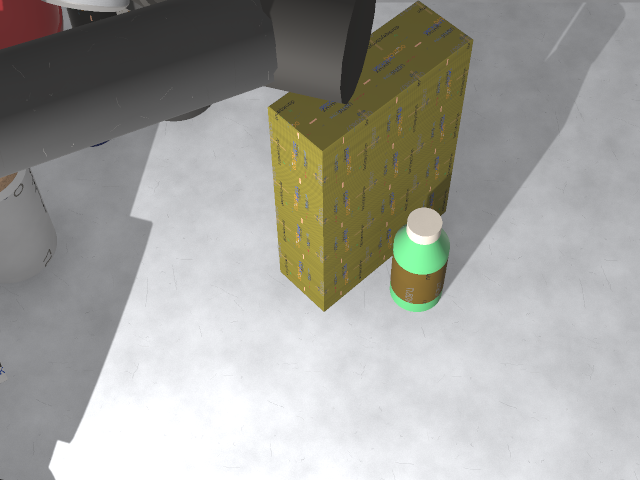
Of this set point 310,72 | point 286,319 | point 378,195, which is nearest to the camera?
point 310,72

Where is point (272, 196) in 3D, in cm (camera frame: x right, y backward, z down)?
(-4.8, -105.7, -4.4)

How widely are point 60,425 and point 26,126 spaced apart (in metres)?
0.528

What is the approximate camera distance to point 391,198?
0.926 meters

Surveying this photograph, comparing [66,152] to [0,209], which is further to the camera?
[0,209]

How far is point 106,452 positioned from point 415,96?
0.403 meters

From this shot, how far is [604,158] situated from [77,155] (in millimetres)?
543

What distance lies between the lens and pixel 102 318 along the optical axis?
38.67 inches

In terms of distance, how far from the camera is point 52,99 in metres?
0.454

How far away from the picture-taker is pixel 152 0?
2.107 ft

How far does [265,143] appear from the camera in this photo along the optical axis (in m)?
1.094

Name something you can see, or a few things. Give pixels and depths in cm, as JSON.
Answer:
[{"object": "bottle", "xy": [419, 261], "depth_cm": 91.4}]

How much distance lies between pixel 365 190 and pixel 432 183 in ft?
0.383

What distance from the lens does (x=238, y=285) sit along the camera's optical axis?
1.000 m

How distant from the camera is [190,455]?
90.8cm

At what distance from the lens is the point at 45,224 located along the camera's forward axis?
0.980 metres

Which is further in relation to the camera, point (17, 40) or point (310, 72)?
point (17, 40)

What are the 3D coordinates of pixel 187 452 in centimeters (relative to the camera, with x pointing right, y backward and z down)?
(-11.5, -90.9, 18.4)
